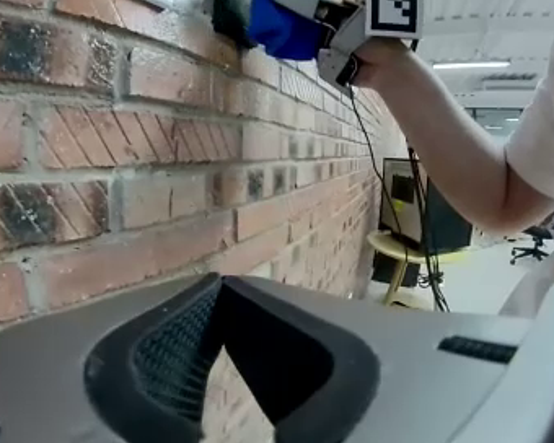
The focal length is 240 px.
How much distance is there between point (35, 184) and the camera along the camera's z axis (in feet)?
0.398

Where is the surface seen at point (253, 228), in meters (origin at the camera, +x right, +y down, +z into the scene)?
(-0.037, 0.012, 0.403)

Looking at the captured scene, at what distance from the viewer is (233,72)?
0.928ft

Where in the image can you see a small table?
(406, 251)

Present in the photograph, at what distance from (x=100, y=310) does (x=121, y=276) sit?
16.3cm

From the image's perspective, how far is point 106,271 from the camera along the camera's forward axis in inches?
7.60

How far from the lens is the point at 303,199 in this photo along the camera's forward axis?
57.8cm

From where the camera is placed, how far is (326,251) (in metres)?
0.841

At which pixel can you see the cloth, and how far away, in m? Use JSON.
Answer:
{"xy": [281, 18], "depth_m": 0.247}

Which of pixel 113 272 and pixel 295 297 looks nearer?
pixel 295 297

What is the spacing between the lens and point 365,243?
5.829 ft

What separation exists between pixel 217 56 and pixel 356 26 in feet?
0.561

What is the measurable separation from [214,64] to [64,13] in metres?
0.179

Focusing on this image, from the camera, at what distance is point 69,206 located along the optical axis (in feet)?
0.489

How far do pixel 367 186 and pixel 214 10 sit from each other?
1.404 meters

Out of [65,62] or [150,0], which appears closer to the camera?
[65,62]

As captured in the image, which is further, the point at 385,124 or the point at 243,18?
the point at 385,124

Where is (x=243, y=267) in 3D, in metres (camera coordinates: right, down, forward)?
(-0.051, 0.075, 0.401)

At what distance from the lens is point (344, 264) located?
46.81 inches
